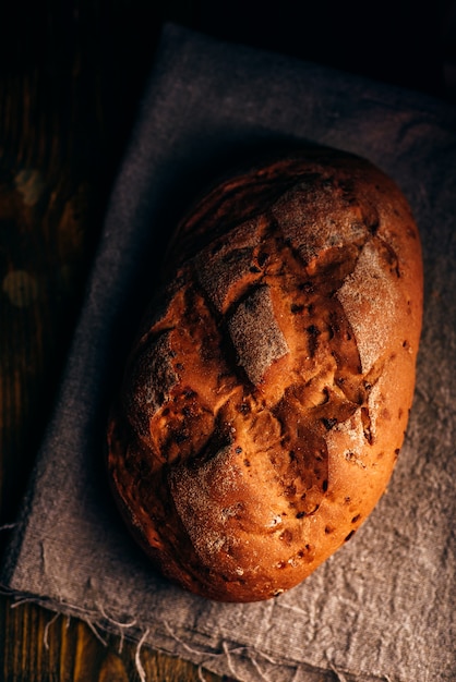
the crusty bread loaf near (272,375) depth estimate = 53.9 cm.
the surface at (299,263) depth estimate = 55.6 cm.
the surface at (75,218) depth estimate = 68.0 cm.
the surface at (455,15) depth estimate = 64.2 cm.
the surface at (260,282) depth estimate = 55.4 cm.
line length the surface at (455,15) to the crusty bread loaf near (272,375) = 26.5 cm.
